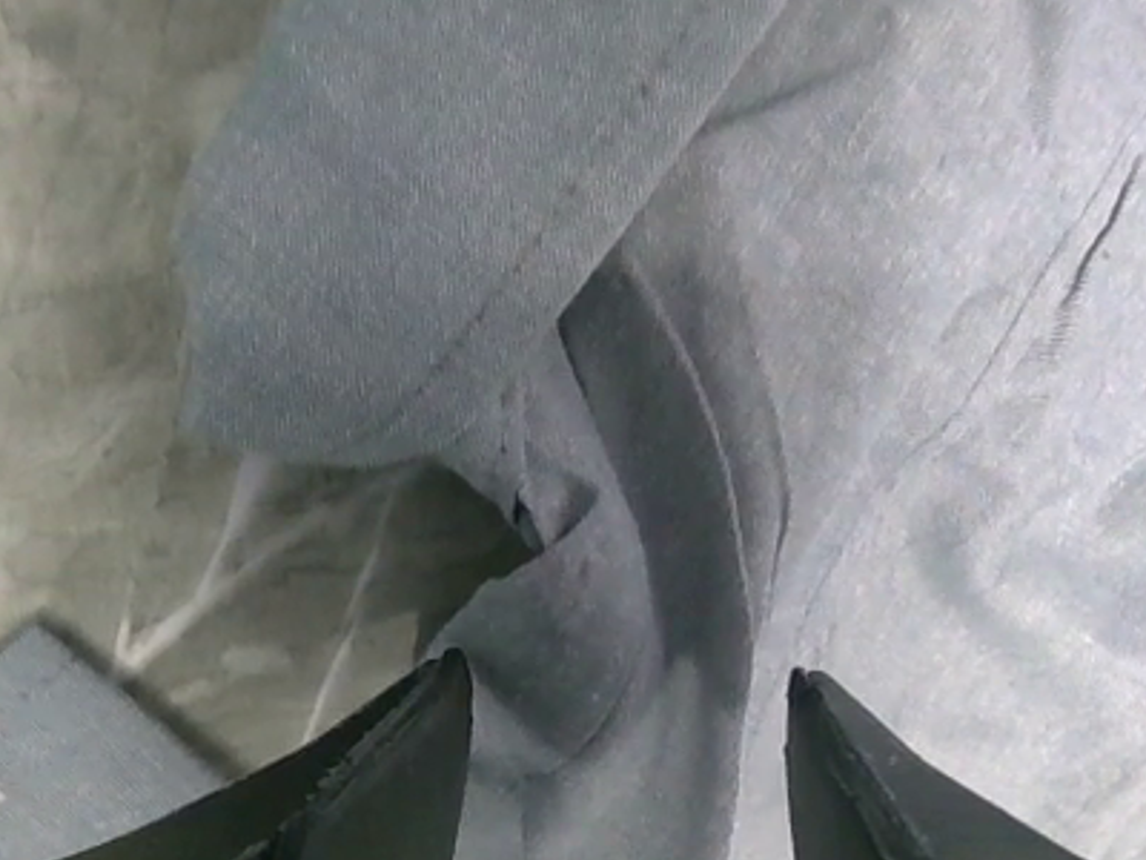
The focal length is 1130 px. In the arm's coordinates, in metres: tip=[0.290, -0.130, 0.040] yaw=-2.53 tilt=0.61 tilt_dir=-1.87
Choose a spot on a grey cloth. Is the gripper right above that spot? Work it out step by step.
Grey cloth: pixel (1070, 359)
Where the gripper would land: (579, 633)
Offset right in the image ≈ 0.094 m
Offset up in the image ≈ 0.024 m
Image right, in the arm's axes = (cos(yaw), sin(yaw)) = (cos(-2.53), sin(-2.53)) = (-0.819, -0.574)
Image up, in the arm's axes = (-sin(yaw), cos(yaw)) = (0.574, -0.819)
Move = offset right × image right + offset up × image up = 0.094 × (-0.819, -0.574) + 0.024 × (0.574, -0.819) = (-0.063, -0.074) m
Target = tip + move = (0.290, -0.130) + (-0.063, -0.074) = (0.227, -0.204) m
Distance to move = √((-0.063)² + (-0.074)²) = 0.097 m
Lined up (within 0.02 m)? 0.097 ≥ 0.02, so no
